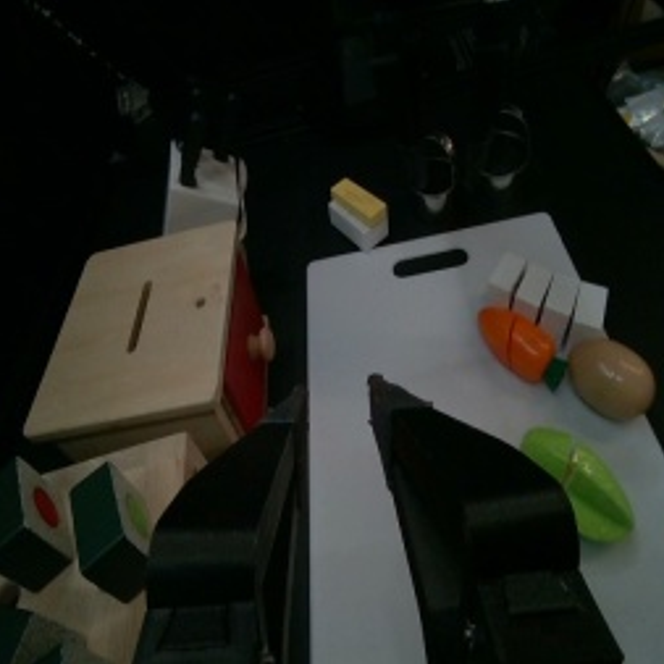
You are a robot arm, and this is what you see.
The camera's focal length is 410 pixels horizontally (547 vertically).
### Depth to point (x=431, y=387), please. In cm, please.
38.7

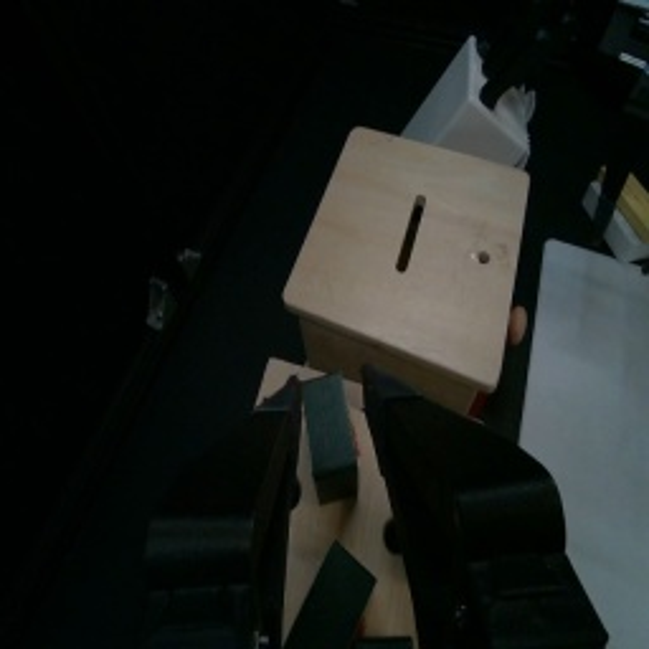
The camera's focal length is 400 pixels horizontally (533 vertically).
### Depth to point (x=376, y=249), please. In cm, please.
31.8

